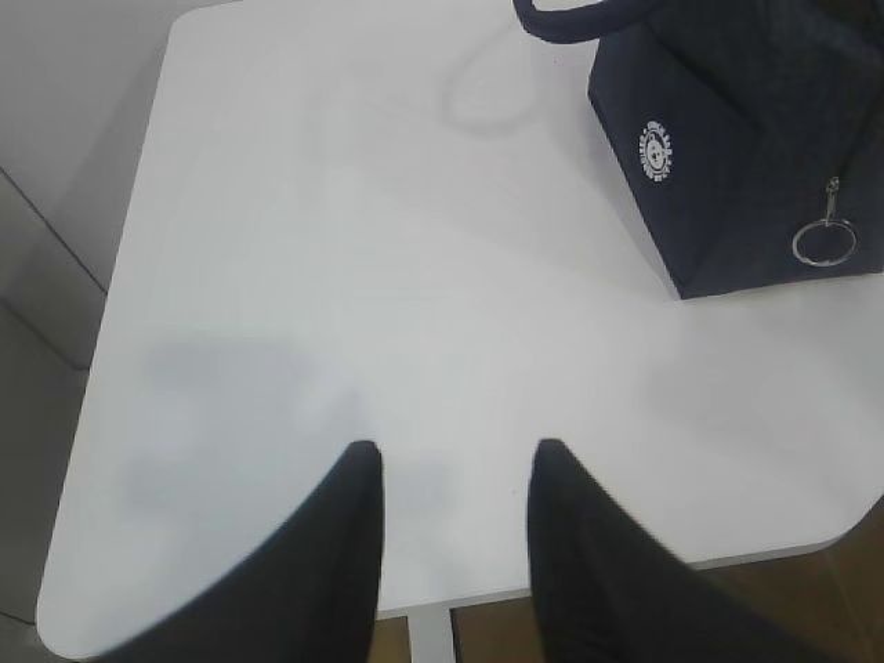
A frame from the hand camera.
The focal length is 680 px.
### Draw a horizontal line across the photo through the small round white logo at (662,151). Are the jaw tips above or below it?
below

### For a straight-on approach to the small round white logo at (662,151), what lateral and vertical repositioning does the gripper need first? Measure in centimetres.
11.3 cm right; 2.4 cm up

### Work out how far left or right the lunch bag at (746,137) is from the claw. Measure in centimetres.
13.0 cm right

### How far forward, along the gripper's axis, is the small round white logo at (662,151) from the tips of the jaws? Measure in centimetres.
approx. 27.0 cm

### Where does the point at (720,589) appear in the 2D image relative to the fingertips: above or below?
below

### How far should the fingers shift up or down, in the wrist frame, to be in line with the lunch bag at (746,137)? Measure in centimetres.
3.8 cm up

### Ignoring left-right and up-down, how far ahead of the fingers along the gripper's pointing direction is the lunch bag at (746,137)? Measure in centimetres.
approx. 21.0 cm

